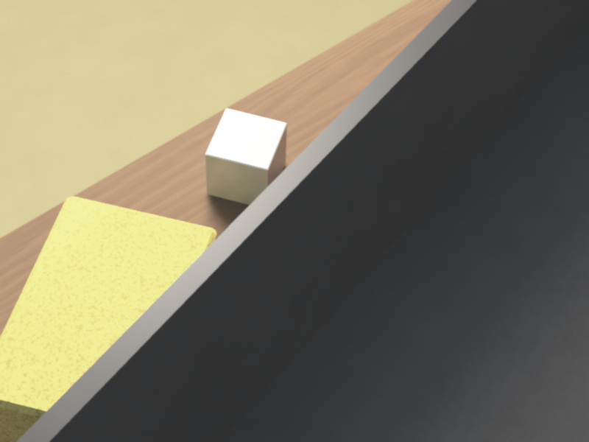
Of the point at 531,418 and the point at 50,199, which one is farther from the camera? The point at 50,199.
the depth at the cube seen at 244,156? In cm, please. 57.5 cm.
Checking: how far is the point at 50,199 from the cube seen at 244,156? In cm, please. 81.9 cm.
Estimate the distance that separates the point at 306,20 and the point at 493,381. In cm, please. 104.1 cm.
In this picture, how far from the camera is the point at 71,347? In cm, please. 49.9 cm.
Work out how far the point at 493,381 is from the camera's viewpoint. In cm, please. 53.8 cm.
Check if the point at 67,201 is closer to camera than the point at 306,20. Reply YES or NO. YES.
